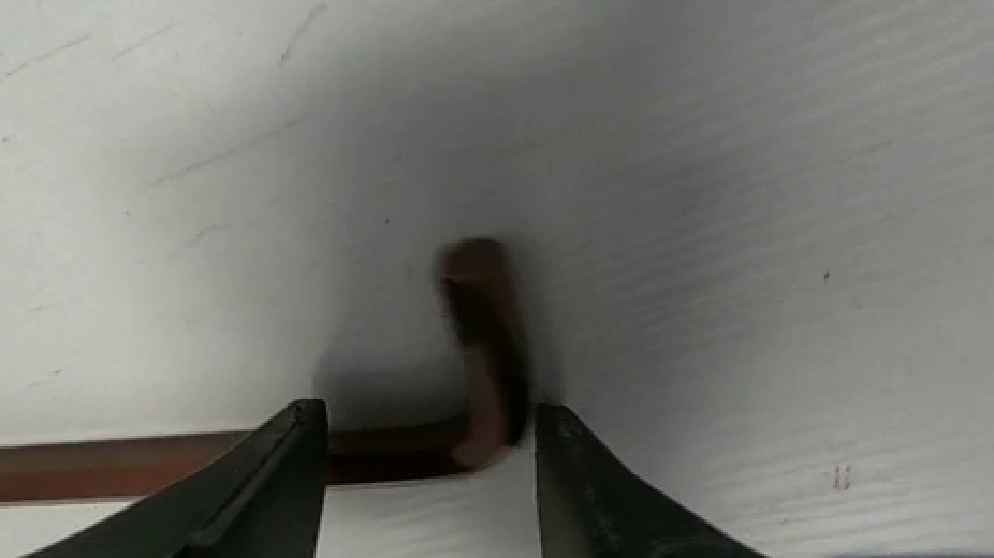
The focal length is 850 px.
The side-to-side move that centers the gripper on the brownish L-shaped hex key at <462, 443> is 6mm right.
